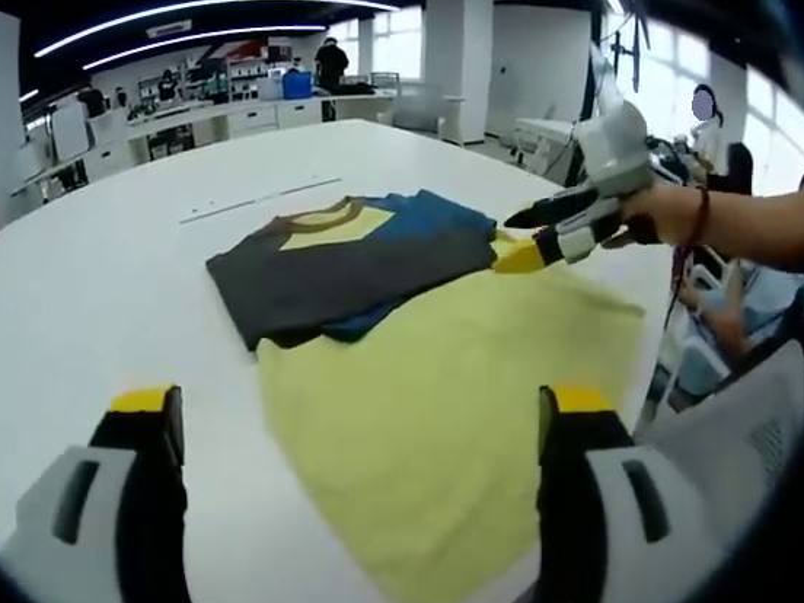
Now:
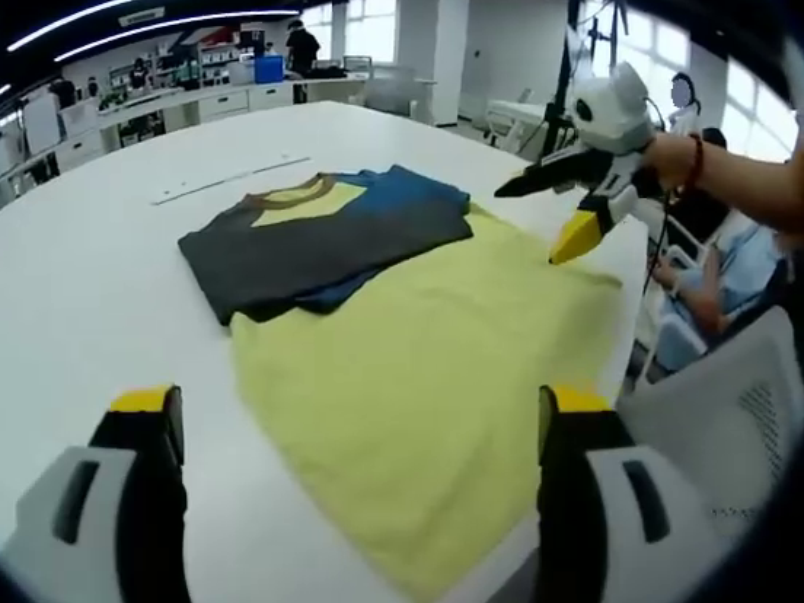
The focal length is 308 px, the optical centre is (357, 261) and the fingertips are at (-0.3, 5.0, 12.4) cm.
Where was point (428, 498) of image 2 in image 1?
[439, 522]
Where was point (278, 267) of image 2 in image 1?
[306, 293]
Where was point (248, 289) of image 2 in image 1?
[276, 315]
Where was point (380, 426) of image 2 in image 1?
[399, 454]
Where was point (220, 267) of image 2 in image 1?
[248, 291]
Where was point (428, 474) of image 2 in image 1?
[442, 499]
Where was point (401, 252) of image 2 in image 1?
[427, 281]
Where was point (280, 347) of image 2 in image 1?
[306, 375]
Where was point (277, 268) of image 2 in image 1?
[304, 295]
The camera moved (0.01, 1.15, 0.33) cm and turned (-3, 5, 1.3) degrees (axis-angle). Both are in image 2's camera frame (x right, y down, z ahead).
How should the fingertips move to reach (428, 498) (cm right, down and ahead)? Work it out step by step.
Same point in image 1: (439, 522)
Lens distortion: too large to triangulate
Estimated depth ~ 13.2 cm
Right of the camera ~ 4.0 cm
Down from the camera ~ 13.4 cm
From the fingertips = (right, down, depth) - fingertips = (4.0, 13.4, 13.2) - (-0.3, 5.0, 12.4) = (4.3, 8.4, 0.8) cm
Between the fingers? no
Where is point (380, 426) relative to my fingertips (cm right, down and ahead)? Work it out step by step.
Same point in image 1: (399, 454)
Lens distortion: too large to triangulate
Estimated depth ~ 17.1 cm
Right of the camera ~ 1.4 cm
Down from the camera ~ 10.2 cm
From the fingertips = (right, down, depth) - fingertips = (1.4, 10.2, 17.1) - (-0.3, 5.0, 12.4) = (1.7, 5.2, 4.7) cm
Between the fingers? no
